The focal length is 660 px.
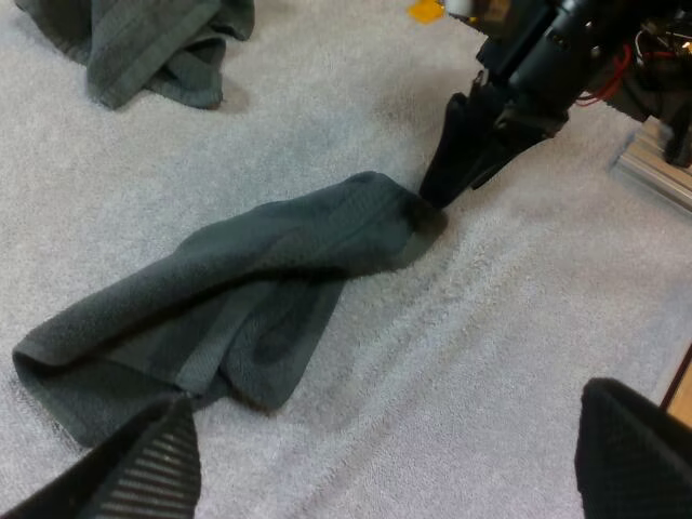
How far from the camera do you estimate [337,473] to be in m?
0.385

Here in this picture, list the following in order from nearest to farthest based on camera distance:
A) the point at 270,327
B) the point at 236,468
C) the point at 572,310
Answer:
the point at 236,468
the point at 270,327
the point at 572,310

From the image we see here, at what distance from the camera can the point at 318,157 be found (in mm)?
532

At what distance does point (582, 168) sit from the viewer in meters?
0.578

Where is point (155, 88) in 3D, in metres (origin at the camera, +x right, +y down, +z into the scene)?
(-0.166, -0.149, 0.540)

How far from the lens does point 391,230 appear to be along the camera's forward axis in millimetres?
485

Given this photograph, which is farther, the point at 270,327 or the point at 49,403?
the point at 270,327

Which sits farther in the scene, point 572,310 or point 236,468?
point 572,310

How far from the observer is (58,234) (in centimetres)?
44.7

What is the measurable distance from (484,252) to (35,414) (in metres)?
0.321

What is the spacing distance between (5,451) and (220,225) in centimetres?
18.9

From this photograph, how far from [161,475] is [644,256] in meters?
0.511

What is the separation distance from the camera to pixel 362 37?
0.636 m

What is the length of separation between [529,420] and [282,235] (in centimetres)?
20.4

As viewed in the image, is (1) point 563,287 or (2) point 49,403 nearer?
(2) point 49,403

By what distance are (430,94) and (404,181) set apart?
0.383 ft

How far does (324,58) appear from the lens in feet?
1.992

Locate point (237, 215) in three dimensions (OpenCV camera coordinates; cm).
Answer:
(-8.8, -4.0, 47.5)

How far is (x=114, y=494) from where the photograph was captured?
0.074 m

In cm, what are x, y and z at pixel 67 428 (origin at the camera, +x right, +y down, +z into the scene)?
(-16.4, 8.8, 37.3)

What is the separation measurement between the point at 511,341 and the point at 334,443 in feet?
0.486

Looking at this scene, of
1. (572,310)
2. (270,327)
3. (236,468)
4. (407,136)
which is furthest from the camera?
(407,136)

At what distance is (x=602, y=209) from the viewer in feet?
1.812
